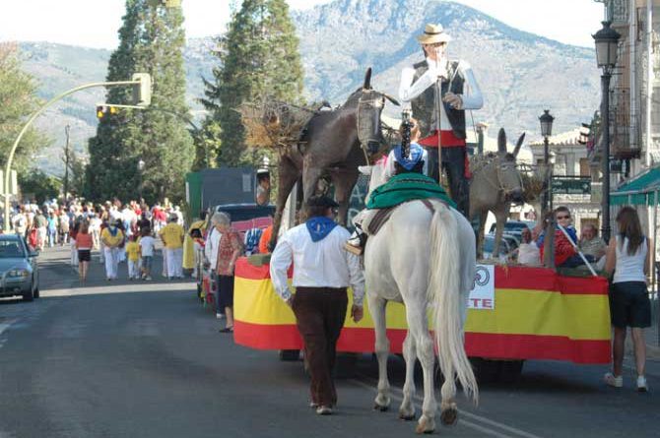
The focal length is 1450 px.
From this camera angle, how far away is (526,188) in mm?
16516

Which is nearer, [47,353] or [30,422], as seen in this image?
[30,422]

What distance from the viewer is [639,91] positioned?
137 feet

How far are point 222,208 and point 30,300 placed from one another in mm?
5518

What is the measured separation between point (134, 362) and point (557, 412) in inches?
240

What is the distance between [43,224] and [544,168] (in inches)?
2032

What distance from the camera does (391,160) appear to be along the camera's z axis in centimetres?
1336

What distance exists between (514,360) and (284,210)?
332cm

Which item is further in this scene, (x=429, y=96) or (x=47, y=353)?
(x=47, y=353)

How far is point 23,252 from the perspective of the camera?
107 feet

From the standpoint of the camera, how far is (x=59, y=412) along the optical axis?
41.6 ft

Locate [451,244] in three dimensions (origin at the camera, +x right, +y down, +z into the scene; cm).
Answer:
(99, 21, 1178)

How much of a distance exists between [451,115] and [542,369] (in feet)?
14.3

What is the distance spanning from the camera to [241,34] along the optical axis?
78375 mm

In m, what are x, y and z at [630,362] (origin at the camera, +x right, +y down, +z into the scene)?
(4.02, 1.92, 19.31)

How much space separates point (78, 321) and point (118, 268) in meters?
24.6

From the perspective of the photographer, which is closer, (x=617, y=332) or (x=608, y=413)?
(x=608, y=413)

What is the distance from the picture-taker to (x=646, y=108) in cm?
4006

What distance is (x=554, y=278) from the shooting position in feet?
47.6

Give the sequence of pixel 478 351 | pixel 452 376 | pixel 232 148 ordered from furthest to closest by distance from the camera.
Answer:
pixel 232 148, pixel 478 351, pixel 452 376

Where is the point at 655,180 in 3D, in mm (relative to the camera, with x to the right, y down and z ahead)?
(6005, -709, 26656)

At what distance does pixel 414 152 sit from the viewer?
43.4 feet

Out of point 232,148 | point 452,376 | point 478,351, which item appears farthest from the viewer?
point 232,148
